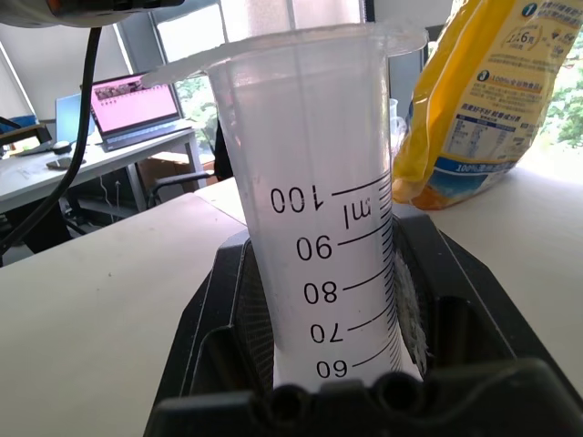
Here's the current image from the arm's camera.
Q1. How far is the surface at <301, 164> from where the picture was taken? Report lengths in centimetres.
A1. Somewhere near 6.6 cm.

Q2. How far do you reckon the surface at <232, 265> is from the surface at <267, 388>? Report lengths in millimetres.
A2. Around 25 mm, point to point.

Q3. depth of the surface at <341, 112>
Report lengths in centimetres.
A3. The depth is 6.4 cm.

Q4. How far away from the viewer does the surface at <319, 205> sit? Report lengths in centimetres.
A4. Close to 6.8 cm.

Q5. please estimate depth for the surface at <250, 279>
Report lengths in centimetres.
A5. Somewhere near 7.6 cm.

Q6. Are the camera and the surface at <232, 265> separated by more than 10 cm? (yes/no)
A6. No.

